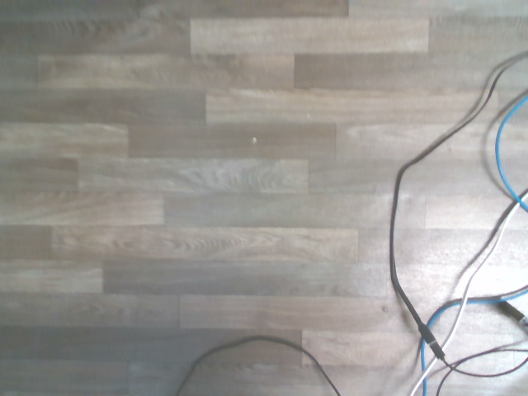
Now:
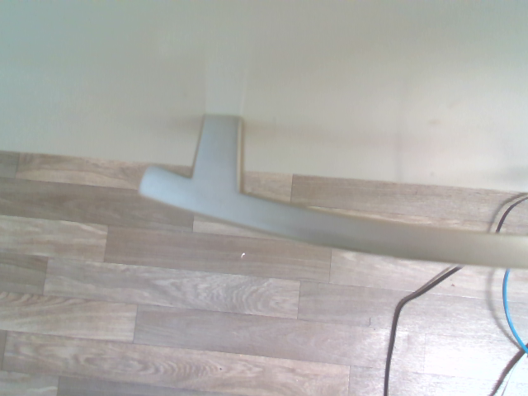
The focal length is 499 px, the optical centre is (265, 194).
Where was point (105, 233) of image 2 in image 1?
[126, 131]
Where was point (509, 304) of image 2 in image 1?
[502, 160]
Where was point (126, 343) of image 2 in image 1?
[158, 226]
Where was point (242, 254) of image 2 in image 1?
[254, 140]
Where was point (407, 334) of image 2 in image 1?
[409, 196]
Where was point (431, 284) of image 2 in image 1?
[429, 150]
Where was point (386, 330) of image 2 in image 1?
[389, 195]
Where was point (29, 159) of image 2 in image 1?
[46, 68]
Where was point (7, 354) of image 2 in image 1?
[53, 245]
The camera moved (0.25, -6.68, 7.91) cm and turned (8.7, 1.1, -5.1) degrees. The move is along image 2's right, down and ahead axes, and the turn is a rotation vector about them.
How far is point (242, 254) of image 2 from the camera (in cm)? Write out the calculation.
In image 1: (254, 140)
Lens distortion: small
Without the rotation = (254, 140) rotated by (-8.7, -1.1, 5.1) degrees = (246, 215)
Parallax in y = 215 - 254 = -39 px
Pixels from centre = 215 - 194 = 21 px
Depth = (focal length * move down - pixels from centre * move ahead) / parallax = (499 * (-6.68) - 21 * 7.91) / (-39) = (-3333.32 - 166.11) / (-39) = -3499.43 / (-39) = 89.7 cm
